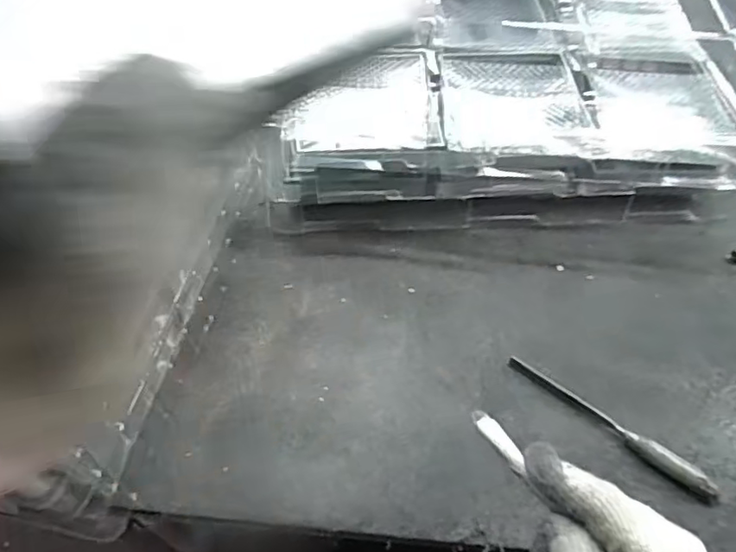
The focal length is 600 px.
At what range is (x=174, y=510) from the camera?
442 mm

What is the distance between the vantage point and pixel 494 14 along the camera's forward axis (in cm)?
69.7

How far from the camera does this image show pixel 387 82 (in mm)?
597

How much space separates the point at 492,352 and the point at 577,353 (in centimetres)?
7.8

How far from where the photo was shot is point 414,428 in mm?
479

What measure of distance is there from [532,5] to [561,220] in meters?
0.272

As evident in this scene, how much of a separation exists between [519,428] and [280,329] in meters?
0.216

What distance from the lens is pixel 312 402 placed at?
0.490m

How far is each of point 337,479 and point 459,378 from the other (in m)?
0.129

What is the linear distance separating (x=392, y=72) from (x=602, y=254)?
0.911 feet

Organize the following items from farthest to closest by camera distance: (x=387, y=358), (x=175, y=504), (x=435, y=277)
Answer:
(x=435, y=277)
(x=387, y=358)
(x=175, y=504)

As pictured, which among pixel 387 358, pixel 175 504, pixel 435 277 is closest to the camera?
pixel 175 504

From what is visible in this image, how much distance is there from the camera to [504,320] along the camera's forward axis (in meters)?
0.539

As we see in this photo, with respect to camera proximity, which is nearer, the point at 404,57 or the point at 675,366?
the point at 675,366

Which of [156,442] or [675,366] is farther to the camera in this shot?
[675,366]

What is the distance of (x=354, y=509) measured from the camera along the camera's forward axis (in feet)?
1.464

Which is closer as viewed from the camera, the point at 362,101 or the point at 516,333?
the point at 516,333

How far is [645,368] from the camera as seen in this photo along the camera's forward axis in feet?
1.741

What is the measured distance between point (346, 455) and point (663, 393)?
0.278m

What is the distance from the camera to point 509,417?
48.9cm

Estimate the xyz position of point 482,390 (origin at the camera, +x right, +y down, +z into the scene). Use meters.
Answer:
(0.096, 0.095, 0.499)

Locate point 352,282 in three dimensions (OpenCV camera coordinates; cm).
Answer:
(-1.4, 0.6, 55.5)

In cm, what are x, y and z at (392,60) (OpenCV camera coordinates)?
(2.6, -21.7, 60.2)
